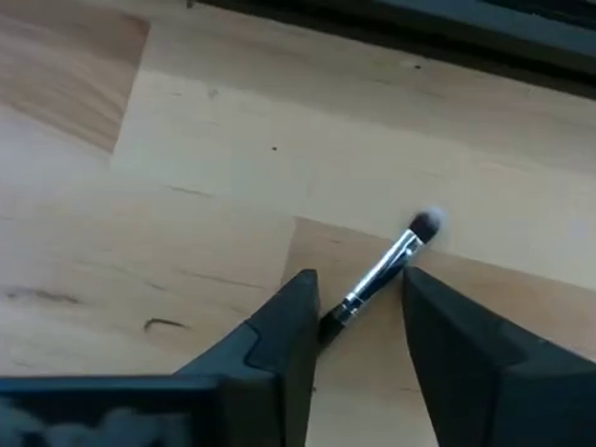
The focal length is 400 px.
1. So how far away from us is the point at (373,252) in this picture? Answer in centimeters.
10.5 centimeters
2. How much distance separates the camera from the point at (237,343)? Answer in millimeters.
67 millimeters
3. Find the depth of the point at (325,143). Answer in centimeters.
10.6 centimeters
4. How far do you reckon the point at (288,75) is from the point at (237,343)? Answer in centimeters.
7.2 centimeters
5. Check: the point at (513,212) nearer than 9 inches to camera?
yep
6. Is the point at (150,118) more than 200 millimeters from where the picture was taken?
nope
